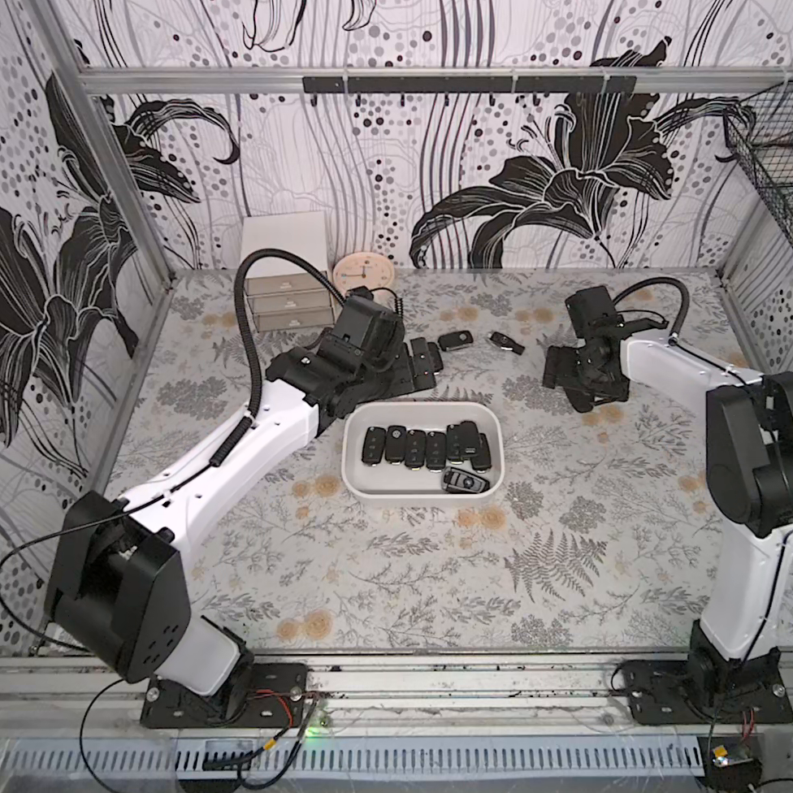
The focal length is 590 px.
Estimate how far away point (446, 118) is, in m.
1.01
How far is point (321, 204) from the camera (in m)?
1.15
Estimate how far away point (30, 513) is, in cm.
86.0
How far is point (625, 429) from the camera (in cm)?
100.1
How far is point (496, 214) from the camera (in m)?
1.18
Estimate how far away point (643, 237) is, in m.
1.22
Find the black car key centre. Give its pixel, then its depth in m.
(435, 445), 0.960 m
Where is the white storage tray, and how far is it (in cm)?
(387, 479), 94.3 cm
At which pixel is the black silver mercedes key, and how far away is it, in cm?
(501, 340), 110.7 cm
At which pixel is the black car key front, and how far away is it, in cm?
(414, 441), 96.8 cm
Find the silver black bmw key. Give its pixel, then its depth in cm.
(455, 479), 92.7 cm
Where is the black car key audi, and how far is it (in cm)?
(463, 437), 96.7 cm
